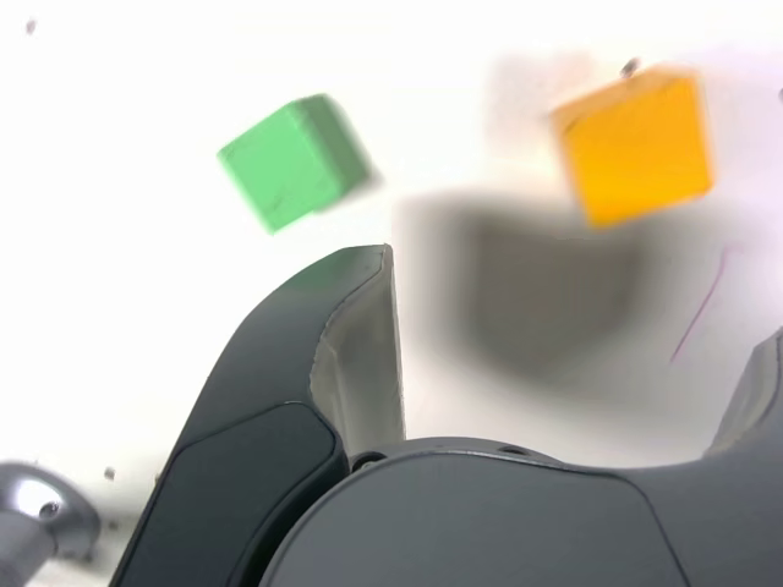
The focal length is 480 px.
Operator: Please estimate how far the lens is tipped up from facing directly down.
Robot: 29 degrees
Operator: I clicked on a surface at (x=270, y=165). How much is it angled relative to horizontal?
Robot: 2 degrees
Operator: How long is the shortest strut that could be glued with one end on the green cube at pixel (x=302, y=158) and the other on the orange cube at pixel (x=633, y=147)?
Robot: 7.7 centimeters
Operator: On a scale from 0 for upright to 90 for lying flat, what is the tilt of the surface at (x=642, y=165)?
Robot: 89 degrees
